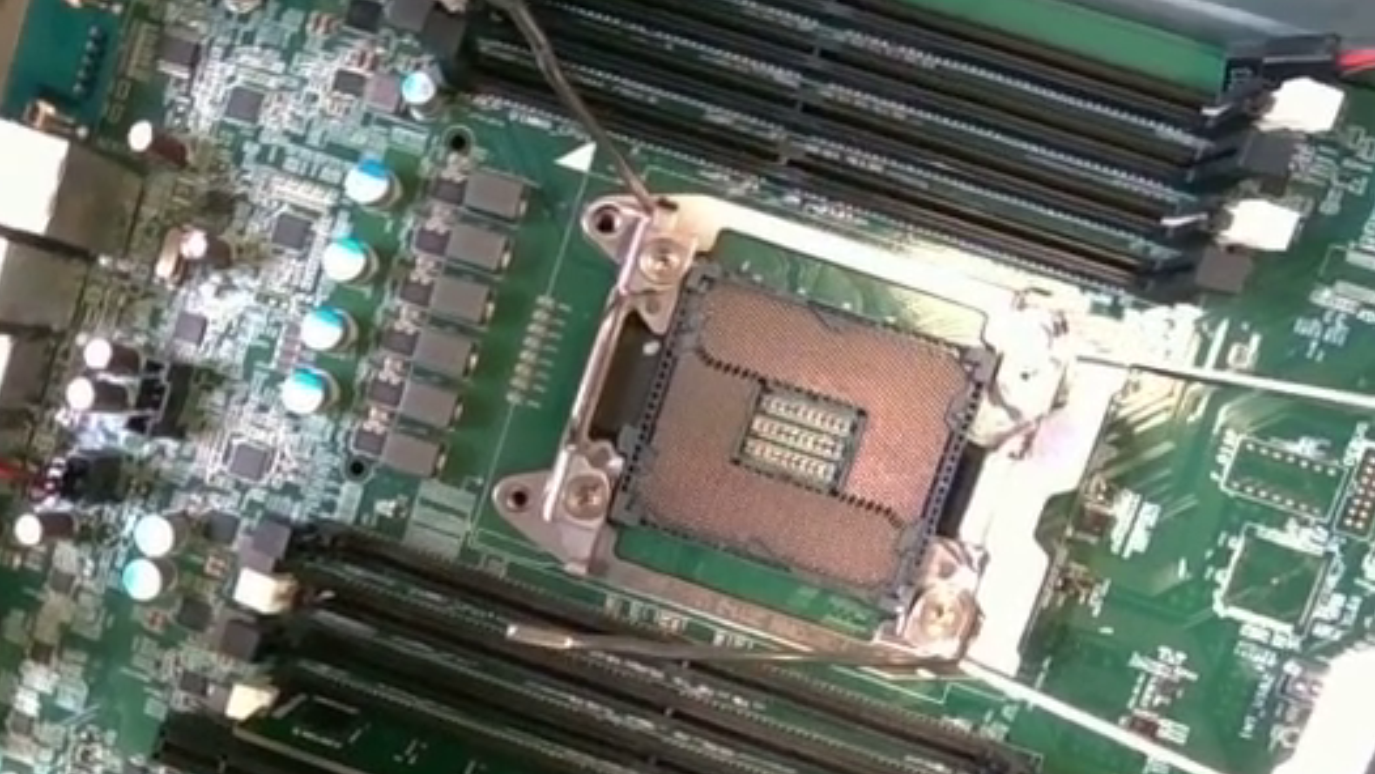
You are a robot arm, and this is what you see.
Prompt: Set the gripper width for the empty processor socket seen at 790,430: how wide is it? Answer in millimeters. A rough figure will do.
Response: 59 millimeters

